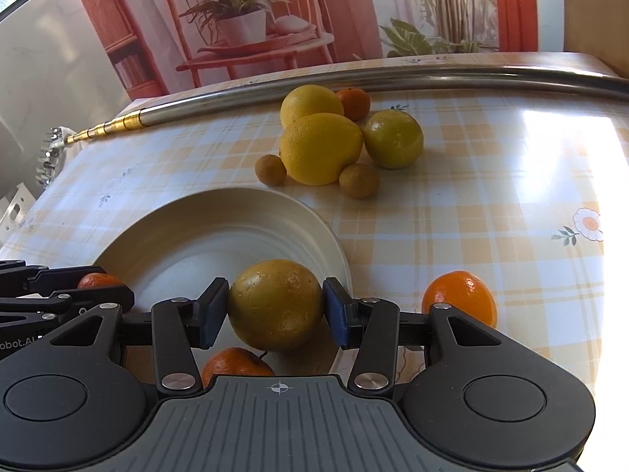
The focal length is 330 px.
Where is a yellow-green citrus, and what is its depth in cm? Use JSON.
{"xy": [276, 305], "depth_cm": 11.9}
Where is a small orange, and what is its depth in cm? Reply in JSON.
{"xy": [352, 103], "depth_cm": 31.3}
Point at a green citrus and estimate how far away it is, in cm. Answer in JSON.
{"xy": [394, 140], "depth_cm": 23.9}
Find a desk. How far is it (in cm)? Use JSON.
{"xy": [487, 187], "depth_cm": 21.2}
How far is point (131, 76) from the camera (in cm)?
99.7
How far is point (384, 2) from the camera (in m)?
0.618
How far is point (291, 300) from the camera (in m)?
0.120
